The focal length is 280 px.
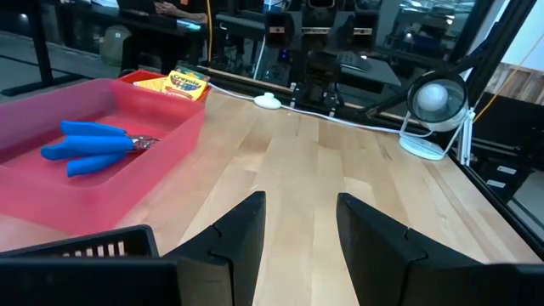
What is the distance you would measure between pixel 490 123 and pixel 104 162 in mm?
3939

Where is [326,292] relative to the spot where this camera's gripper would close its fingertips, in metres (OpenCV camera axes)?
(0.042, 0.117, 0.162)

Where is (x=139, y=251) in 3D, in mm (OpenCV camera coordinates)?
(-109, 77, 221)

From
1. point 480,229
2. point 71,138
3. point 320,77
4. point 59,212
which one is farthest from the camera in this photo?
point 320,77

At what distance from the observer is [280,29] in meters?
0.475

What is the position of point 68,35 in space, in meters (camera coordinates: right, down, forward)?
(-2.677, -1.565, 3.533)

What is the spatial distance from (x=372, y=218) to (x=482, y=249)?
0.417 metres

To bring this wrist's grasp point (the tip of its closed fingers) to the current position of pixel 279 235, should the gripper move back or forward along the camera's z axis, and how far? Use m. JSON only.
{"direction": "forward", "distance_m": 0.216}

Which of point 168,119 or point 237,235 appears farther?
point 168,119

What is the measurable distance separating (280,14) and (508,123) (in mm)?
3757

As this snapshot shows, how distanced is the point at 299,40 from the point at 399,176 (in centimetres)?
31.4

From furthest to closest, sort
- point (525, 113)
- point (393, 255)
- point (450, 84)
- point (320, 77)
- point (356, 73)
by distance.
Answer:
point (525, 113)
point (356, 73)
point (320, 77)
point (450, 84)
point (393, 255)

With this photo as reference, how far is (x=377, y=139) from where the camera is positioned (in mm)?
678

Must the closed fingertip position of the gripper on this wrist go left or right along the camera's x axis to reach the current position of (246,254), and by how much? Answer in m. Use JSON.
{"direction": "left", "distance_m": 0.017}

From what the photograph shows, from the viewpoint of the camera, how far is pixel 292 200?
39.1 cm

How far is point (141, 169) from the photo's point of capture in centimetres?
30.2

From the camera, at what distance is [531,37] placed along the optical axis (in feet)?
9.160

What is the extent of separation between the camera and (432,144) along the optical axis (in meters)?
0.696

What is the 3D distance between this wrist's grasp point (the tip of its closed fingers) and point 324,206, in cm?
29.6

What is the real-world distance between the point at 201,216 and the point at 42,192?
0.152 m

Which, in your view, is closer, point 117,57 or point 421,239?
point 421,239

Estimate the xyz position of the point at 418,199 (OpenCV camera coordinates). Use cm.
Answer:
(24.5, 7.4, 46.5)

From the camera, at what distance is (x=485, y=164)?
73.6 centimetres

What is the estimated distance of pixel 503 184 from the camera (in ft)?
2.452

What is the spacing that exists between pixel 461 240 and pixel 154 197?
0.425 m

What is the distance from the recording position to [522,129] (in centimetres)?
308.7

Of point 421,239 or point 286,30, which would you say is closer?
point 421,239
